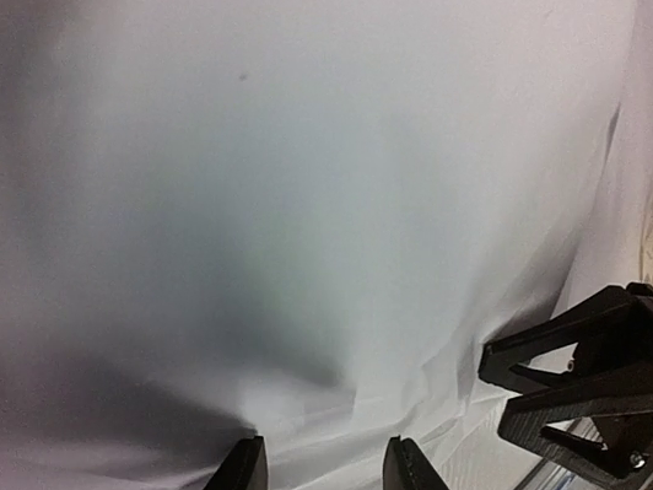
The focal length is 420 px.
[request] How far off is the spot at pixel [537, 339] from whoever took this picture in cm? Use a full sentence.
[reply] From the viewpoint of this photo, the spot at pixel [537, 339] is 16.0 cm away.
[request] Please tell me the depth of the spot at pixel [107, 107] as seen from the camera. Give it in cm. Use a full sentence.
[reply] The spot at pixel [107, 107] appears at a camera distance of 6.7 cm.
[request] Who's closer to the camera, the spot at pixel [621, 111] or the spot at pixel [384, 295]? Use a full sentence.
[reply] Of the spot at pixel [621, 111] and the spot at pixel [384, 295], the shallower in depth is the spot at pixel [384, 295].
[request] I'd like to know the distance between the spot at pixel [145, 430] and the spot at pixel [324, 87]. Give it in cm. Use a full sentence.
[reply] The distance from the spot at pixel [145, 430] to the spot at pixel [324, 87] is 9.0 cm.
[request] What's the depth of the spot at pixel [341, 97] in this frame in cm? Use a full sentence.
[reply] The depth at the spot at pixel [341, 97] is 9.4 cm.
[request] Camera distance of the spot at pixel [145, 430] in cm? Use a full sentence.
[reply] Relative to the camera, the spot at pixel [145, 430] sits at a depth of 8.6 cm.
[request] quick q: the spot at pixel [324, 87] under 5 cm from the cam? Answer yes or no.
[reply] No.
